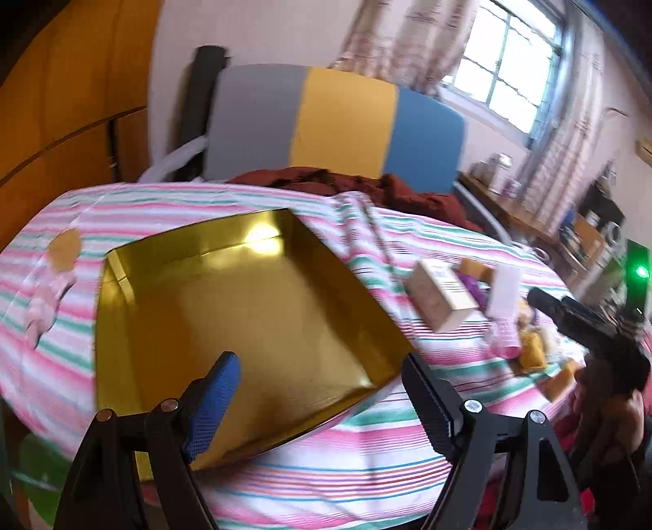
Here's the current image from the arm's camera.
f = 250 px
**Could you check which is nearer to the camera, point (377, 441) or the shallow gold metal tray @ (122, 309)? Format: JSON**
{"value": "point (377, 441)"}

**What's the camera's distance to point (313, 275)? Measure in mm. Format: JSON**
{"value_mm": 332}

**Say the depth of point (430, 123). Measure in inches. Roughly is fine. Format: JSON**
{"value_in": 33}

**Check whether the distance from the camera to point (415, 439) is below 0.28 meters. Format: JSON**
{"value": true}

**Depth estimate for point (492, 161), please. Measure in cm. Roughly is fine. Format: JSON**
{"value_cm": 104}

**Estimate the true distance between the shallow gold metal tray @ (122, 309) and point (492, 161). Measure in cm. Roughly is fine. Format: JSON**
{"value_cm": 163}

